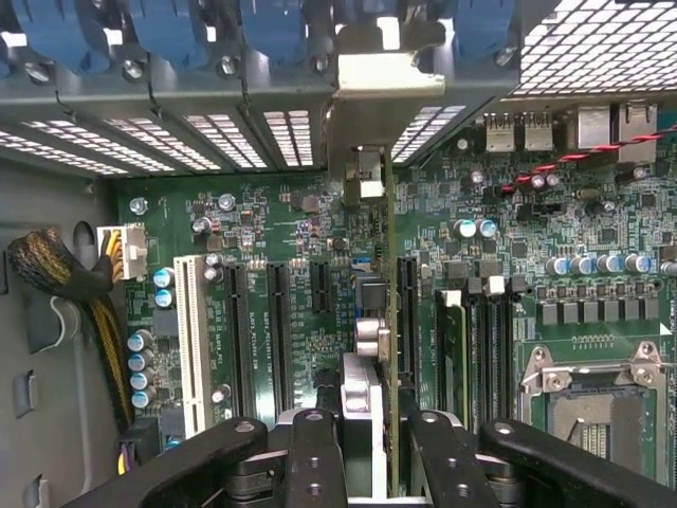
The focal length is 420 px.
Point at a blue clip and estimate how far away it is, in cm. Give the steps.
Location: (160, 32)
Opposite edges: (136, 35), (205, 35)
Span in the image = 205 - 136 = 69 px
Physical span ≈ 1.3 cm
Distance = focal length · physical span / span in the image = 420 · 1.3 / 69 = 7.9 cm
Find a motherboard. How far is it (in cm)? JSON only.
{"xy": [274, 221], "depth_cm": 20.1}
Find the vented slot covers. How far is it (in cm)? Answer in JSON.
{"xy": [227, 138], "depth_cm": 13.0}
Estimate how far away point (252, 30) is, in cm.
7.9
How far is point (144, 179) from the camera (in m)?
0.197
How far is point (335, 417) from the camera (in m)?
0.116
